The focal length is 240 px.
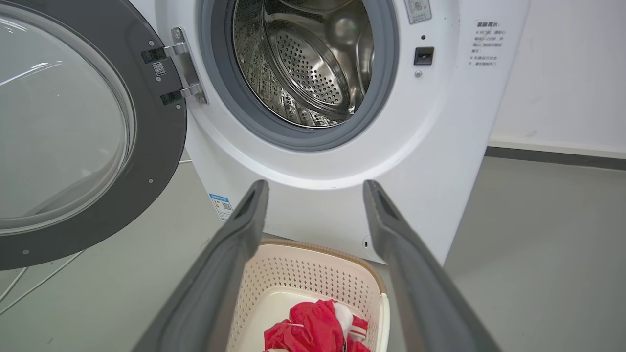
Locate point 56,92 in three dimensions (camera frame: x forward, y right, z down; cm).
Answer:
(32.2, -35.6, -11.2)

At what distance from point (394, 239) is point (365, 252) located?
0.520m

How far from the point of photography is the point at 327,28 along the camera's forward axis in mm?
682

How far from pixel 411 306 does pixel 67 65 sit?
482 mm

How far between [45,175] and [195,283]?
46.0 centimetres

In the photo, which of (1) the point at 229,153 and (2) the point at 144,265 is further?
(2) the point at 144,265

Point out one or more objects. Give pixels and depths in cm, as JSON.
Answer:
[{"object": "hinge", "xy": [183, 68], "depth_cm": 44.5}, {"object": "door", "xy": [161, 122], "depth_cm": 43.6}]

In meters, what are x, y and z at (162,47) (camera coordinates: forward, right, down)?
(0.410, -0.255, -0.216)

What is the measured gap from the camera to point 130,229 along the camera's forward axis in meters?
0.819

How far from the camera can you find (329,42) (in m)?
0.701

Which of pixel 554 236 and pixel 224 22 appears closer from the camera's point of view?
pixel 224 22

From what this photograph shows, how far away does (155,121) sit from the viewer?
0.427 meters

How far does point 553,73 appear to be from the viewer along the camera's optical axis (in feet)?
2.219

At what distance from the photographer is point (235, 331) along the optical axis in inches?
19.13

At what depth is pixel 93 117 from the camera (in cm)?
36.1

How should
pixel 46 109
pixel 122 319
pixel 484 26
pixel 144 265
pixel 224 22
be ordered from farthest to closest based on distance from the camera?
1. pixel 144 265
2. pixel 122 319
3. pixel 224 22
4. pixel 46 109
5. pixel 484 26

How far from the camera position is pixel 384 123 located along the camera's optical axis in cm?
38.6

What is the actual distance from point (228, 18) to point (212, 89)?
130mm
